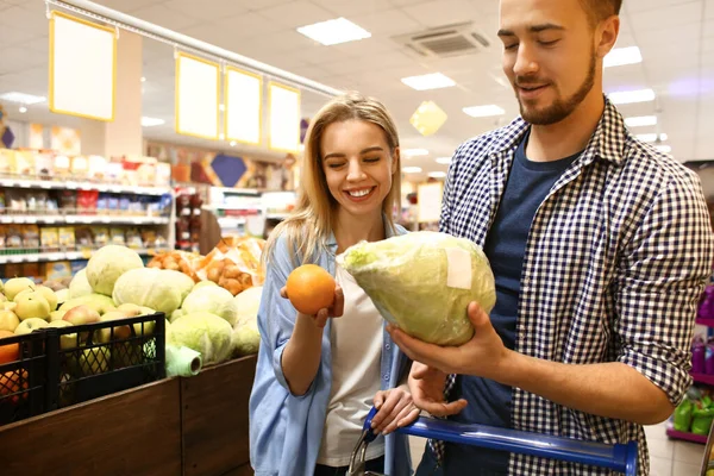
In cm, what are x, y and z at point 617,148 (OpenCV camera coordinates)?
(56, -19, 119)

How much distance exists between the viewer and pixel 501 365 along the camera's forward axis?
39.1 inches

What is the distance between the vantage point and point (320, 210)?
5.75 ft

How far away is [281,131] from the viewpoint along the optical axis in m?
5.50

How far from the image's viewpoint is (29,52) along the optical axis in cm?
831

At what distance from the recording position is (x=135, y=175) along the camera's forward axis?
5.87 m

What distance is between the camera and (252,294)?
3.06m

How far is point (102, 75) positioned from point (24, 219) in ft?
6.06

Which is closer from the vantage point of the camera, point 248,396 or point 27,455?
point 27,455

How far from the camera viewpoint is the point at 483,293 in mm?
989

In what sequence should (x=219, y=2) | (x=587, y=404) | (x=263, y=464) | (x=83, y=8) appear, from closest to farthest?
(x=587, y=404) → (x=263, y=464) → (x=83, y=8) → (x=219, y=2)

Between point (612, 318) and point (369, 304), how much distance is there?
70 centimetres

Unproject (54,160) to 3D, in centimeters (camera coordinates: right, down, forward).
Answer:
(-284, -73, 519)

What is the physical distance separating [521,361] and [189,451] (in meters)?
1.75

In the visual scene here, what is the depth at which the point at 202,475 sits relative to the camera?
7.73 feet

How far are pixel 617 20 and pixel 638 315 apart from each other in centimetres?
62

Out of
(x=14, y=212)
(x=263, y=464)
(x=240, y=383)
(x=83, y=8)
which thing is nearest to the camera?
(x=263, y=464)

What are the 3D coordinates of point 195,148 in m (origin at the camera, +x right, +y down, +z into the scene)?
(-5.05, -2.81, 17.31)

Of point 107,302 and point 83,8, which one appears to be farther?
point 83,8

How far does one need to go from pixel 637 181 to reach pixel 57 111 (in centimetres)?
356

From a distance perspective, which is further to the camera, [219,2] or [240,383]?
[219,2]

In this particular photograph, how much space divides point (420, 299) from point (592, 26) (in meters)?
0.67

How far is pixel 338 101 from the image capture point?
169cm
